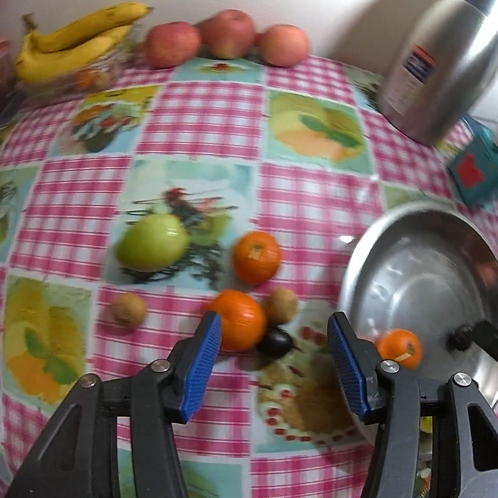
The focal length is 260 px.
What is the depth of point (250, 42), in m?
0.268
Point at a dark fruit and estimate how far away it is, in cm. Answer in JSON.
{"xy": [275, 344], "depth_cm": 15.8}
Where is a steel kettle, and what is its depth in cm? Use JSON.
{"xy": [417, 87], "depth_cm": 22.9}
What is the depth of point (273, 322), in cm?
17.0
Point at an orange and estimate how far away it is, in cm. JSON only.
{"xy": [243, 317], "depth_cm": 15.1}
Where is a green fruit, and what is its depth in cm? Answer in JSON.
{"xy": [152, 243], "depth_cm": 15.7}
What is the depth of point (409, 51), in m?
0.210
